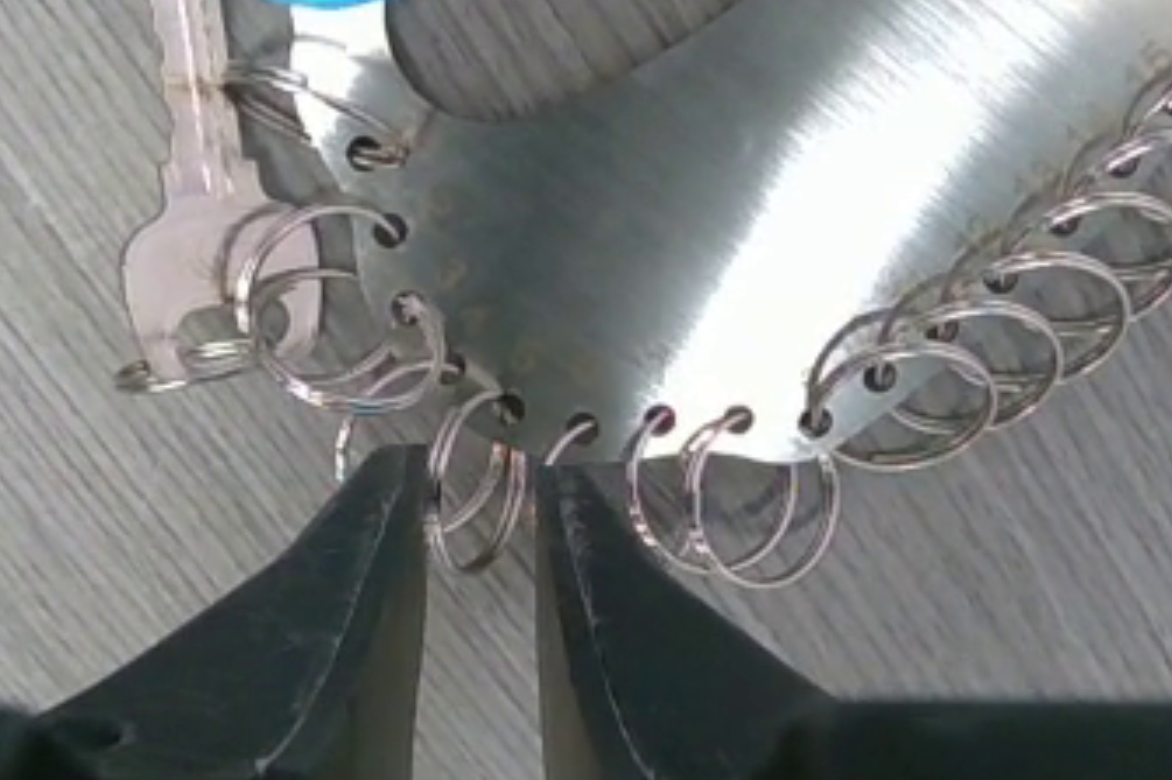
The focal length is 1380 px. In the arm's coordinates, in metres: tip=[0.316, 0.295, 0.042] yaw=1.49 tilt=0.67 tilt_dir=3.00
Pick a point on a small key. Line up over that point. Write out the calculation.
Small key: pixel (180, 264)
Where the gripper would land: (466, 426)
Gap right in the picture ≈ -0.035 m
Gap up in the picture ≈ 0.020 m
Picture right, in the arm's axes = (cos(yaw), sin(yaw)) = (cos(1.49), sin(1.49)) = (0.081, 0.997)
Picture up, in the arm's axes = (-sin(yaw), cos(yaw)) = (-0.997, 0.081)
Move = gap right × picture right + gap up × picture up = -0.035 × (0.081, 0.997) + 0.020 × (-0.997, 0.081) = (-0.023, -0.033) m
New position = tip + move = (0.316, 0.295) + (-0.023, -0.033) = (0.293, 0.262) m
Length of the move = √((-0.023)² + (-0.033)²) = 0.040 m
Already lined up (within 0.02 m)? 0.040 ≥ 0.02, so no
